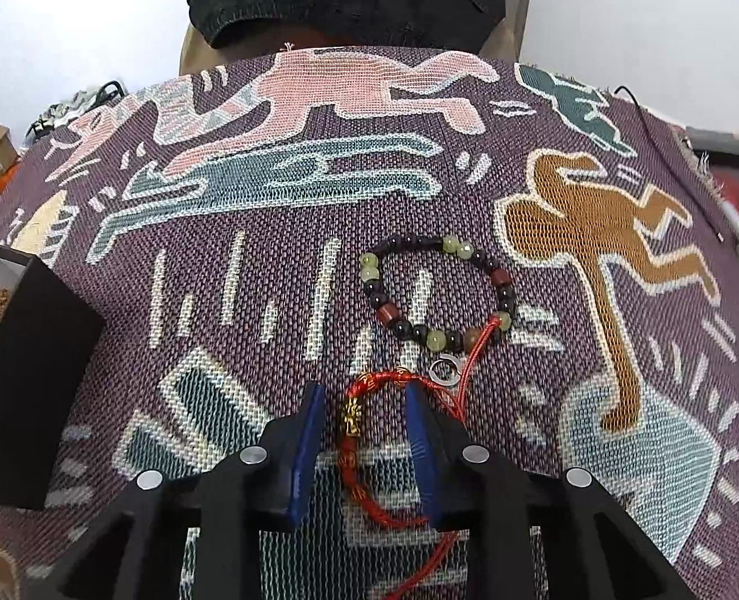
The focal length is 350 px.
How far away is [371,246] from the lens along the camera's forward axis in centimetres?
16.9

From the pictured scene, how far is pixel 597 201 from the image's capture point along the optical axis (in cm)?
18.5

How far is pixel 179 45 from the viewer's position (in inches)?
43.19

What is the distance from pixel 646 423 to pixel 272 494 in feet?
0.52

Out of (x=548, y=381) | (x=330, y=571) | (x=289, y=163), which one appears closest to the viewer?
(x=330, y=571)

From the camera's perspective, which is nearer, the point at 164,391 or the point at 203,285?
the point at 164,391

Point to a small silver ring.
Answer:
(445, 370)

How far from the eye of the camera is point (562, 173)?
0.20 m

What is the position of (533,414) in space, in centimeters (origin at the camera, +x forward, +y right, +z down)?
(12.4, 6.7, 4.6)

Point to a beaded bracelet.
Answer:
[441,296]

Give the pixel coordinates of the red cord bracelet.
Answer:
[350,448]

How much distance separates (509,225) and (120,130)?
1.200 feet

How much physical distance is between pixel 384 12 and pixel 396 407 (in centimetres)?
50.6

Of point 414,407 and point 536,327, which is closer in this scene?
point 414,407

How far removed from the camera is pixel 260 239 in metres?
0.17

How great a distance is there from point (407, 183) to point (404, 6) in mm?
381

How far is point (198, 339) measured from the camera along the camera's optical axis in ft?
0.47

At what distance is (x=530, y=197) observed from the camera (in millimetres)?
186

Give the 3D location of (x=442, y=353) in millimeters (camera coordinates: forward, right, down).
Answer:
(139, 30, 22)

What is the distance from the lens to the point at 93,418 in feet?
0.40
